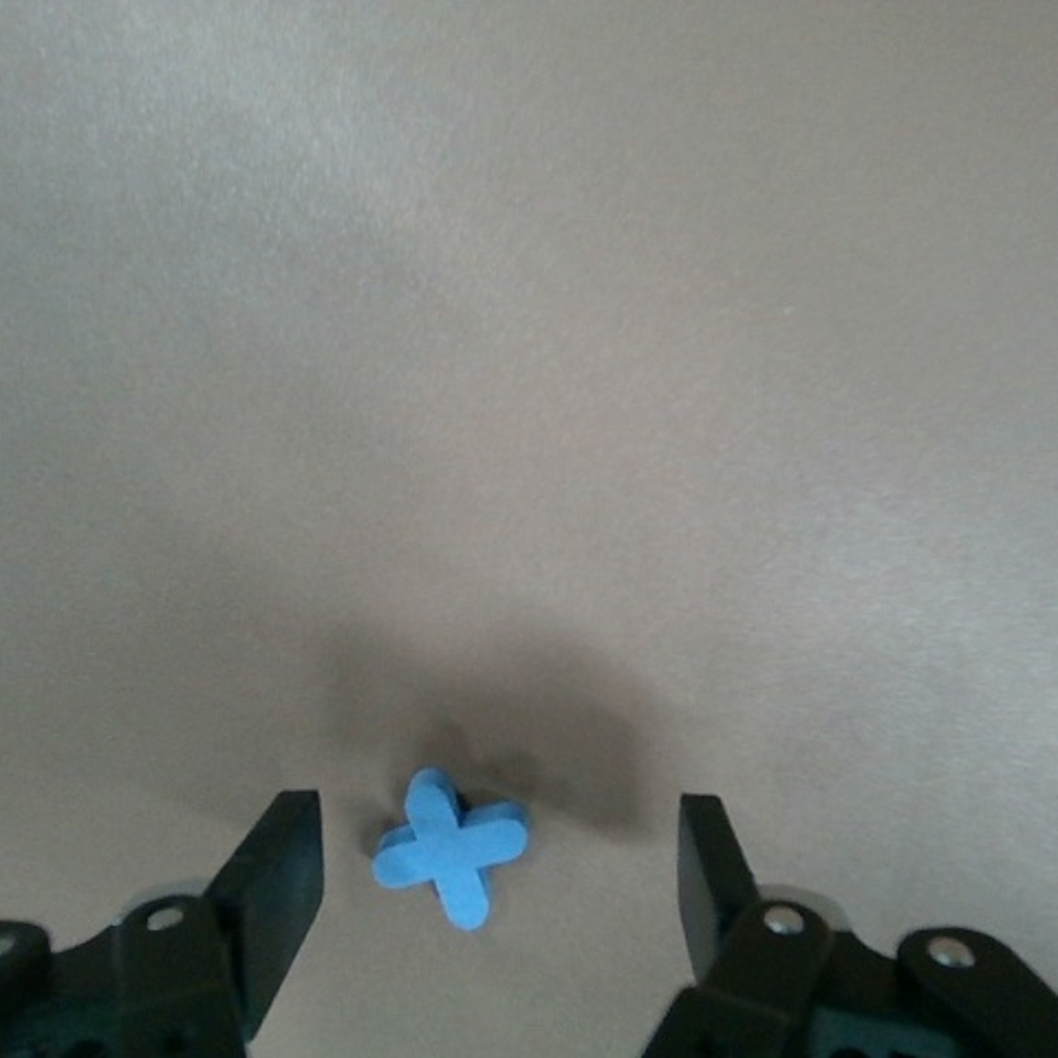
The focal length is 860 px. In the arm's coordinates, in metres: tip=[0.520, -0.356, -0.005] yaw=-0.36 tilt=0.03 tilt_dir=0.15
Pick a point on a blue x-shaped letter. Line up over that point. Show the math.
Blue x-shaped letter: pixel (450, 847)
Spot straight below the gripper: (497, 861)
Offset right in the image ≈ -0.008 m
Offset up in the image ≈ 0.005 m
Image right, in the arm's axes = (cos(yaw), sin(yaw)) = (cos(-0.36), sin(-0.36)) = (0.936, -0.352)
Image up, in the arm's axes = (-sin(yaw), cos(yaw)) = (0.352, 0.936)
Move = offset right × image right + offset up × image up = -0.008 × (0.936, -0.352) + 0.005 × (0.352, 0.936) = (-0.006, 0.007) m
New position = tip + move = (0.520, -0.356) + (-0.006, 0.007) = (0.514, -0.349) m
Length of the move = √((-0.006)² + 0.007²) = 0.009 m
Already lined up (within 0.02 m)? 0.009 < 0.02, so yes
